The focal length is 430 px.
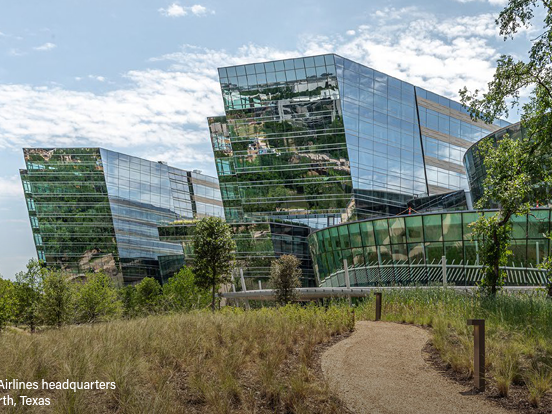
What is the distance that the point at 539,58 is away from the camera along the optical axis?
1106cm

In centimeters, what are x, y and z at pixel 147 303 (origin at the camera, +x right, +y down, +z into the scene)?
(-1585, 1195, 5488)

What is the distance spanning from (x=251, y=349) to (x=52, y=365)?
3.35m

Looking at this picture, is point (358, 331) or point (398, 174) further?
point (398, 174)

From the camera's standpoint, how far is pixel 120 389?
5959 mm

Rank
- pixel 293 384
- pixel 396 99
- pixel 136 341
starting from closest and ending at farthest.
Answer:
pixel 293 384 < pixel 136 341 < pixel 396 99

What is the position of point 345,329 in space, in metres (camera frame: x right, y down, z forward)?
(1.88, 3.29, 11.57)

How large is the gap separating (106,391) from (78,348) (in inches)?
75.9

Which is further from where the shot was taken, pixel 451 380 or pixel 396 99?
pixel 396 99

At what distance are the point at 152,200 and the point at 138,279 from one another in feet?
40.6

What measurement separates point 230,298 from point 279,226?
10.6m

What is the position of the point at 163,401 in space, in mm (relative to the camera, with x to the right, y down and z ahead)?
(-1394, 2423, 5504)

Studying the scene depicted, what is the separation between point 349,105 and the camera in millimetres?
45156

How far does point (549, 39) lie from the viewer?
10.4 meters

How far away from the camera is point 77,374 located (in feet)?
20.7

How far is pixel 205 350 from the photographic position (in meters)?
8.08

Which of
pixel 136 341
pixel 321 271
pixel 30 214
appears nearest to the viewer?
pixel 136 341

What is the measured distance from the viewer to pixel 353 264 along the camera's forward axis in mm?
31187

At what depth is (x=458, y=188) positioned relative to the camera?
5414 cm

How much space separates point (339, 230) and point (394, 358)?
2346 centimetres

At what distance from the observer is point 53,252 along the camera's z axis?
69.9m

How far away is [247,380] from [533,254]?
24.2m

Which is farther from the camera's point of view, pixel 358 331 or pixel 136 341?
pixel 358 331
